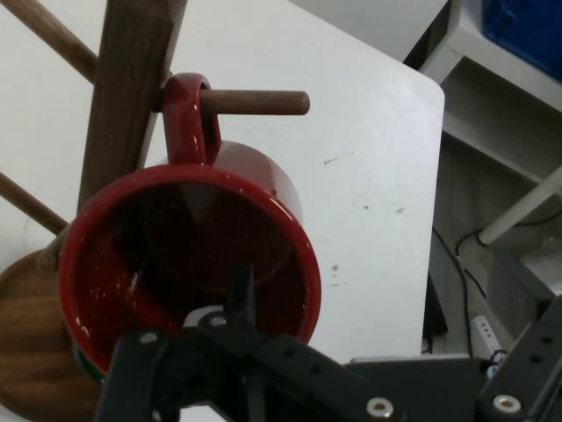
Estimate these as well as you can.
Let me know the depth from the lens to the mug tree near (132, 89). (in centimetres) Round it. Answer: Approximately 20 centimetres.
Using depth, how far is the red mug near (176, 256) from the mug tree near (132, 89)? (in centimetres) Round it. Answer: Straight line: 8 centimetres.
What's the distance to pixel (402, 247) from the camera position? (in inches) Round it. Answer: Close to 23 inches.
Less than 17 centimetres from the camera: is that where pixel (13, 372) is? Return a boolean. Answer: False
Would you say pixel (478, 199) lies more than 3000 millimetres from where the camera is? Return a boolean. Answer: False
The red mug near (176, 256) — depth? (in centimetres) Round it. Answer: Looks like 25 centimetres.
